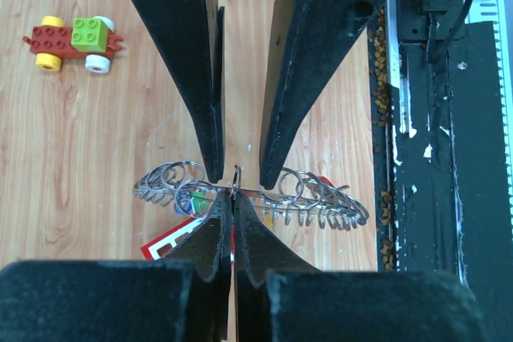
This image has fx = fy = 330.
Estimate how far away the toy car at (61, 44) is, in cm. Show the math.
Physical span ≈ 10.9 cm
Edges: (28, 44), (119, 45)
Span in pixels = √((119 − 28)² + (45 − 44)²) = 91 px
Distance from the camera = focal length × physical span / span in pixels = 330 × 10.9 / 91 = 39.5 cm
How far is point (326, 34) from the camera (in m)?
0.083
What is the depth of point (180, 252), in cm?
8.4
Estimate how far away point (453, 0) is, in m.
0.378
